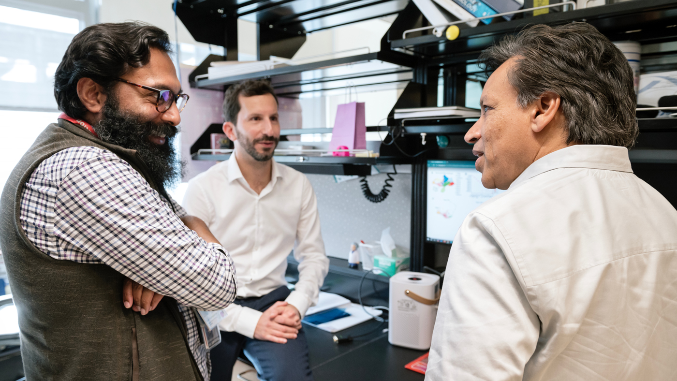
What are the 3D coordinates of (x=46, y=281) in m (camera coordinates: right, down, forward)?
(-0.55, 0.17, 0.82)

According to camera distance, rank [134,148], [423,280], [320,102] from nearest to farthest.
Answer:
[134,148]
[423,280]
[320,102]

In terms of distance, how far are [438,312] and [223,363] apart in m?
1.05

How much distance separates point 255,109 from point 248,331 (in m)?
0.87

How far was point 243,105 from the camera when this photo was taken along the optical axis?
5.94 feet

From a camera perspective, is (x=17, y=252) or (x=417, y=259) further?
(x=417, y=259)

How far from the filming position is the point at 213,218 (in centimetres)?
169

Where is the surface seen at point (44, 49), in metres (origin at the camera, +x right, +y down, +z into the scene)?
(-1.55, -0.74, 2.30)

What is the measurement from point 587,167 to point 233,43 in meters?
1.88

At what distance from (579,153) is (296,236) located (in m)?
1.33

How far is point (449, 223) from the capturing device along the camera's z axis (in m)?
1.63

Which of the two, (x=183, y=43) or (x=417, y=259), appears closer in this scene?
(x=417, y=259)

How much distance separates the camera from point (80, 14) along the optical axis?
241 cm

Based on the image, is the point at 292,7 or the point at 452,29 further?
the point at 292,7

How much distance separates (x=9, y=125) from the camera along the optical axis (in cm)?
219

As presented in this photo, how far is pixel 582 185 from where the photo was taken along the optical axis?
0.66m

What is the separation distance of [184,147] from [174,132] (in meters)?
1.00

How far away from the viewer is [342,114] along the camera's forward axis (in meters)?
1.65

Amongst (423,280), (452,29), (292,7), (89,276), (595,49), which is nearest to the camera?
(595,49)

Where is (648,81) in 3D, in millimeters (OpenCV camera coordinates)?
(810, -284, 1145)

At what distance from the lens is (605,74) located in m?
0.71

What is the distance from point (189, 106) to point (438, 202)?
4.08ft

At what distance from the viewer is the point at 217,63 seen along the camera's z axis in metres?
1.92
